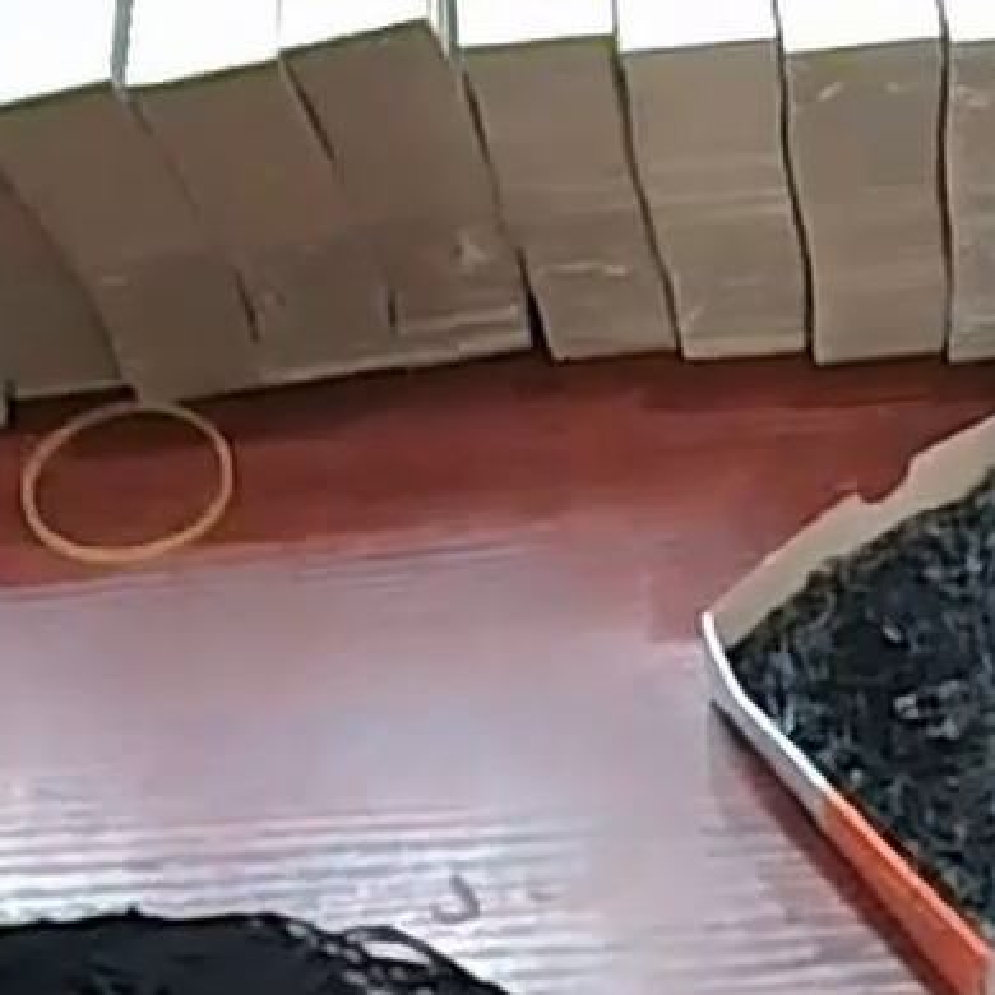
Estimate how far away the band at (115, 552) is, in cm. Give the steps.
Edges: (19, 481), (236, 481)
True size ≈ 5.2 cm
Apparent size = 236 − 19 = 217 px
Focal length ≈ 2030 px
Distance from the camera = focal length × true size / apparent size = 2030 × 5.2 / 217 = 48.6 cm
